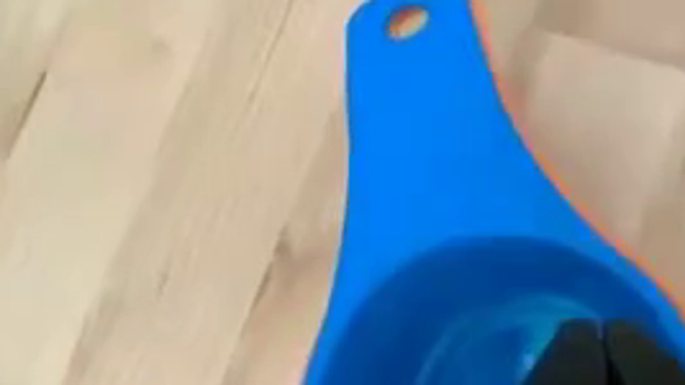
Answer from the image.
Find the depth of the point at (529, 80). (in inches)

8.7 inches

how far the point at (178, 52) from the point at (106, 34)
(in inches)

1.0 inches

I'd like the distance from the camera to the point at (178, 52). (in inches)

10.4 inches

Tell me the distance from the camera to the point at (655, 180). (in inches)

8.0 inches

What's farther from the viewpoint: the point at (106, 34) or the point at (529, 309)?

The point at (106, 34)

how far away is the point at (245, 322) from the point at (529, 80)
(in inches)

4.0 inches

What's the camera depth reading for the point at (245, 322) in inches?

9.5 inches

